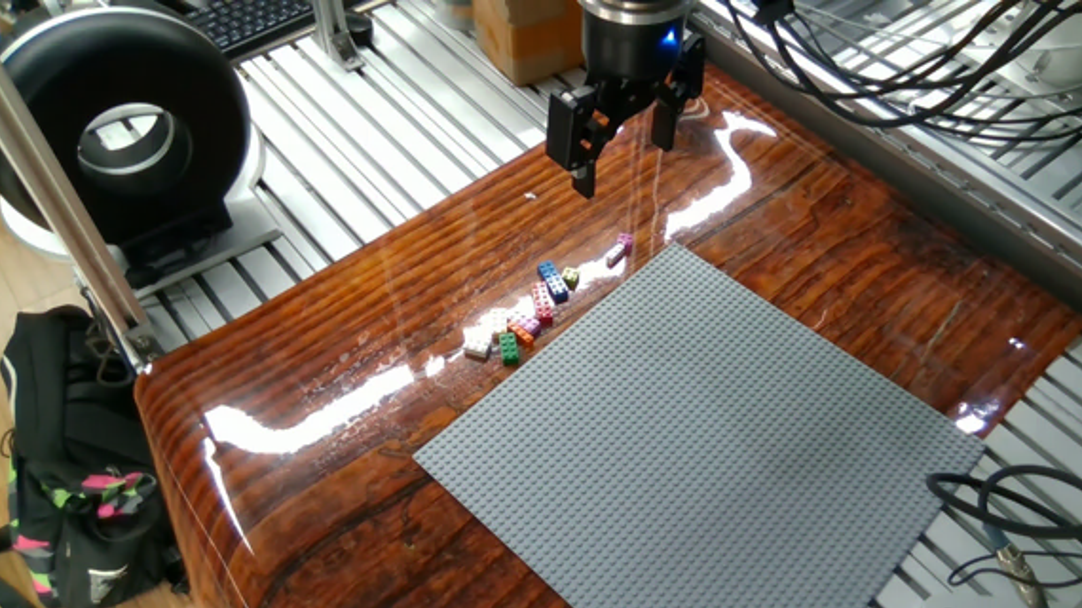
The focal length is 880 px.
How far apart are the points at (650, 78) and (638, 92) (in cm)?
1.7
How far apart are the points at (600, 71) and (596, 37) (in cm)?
2.6
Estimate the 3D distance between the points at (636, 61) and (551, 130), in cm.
8.5
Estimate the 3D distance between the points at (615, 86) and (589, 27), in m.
0.049
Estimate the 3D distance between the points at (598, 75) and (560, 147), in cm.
6.2
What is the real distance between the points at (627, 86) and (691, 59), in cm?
7.2
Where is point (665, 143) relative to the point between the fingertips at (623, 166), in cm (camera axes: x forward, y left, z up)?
1.1, -3.6, 2.2
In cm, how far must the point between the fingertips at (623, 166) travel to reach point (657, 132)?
4.5
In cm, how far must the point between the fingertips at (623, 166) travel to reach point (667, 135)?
4.6
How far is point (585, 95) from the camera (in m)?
0.647
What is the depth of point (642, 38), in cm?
60.8
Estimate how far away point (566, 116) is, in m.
0.641
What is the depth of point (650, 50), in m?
0.617
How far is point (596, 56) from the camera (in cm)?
63.0
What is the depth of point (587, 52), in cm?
63.7
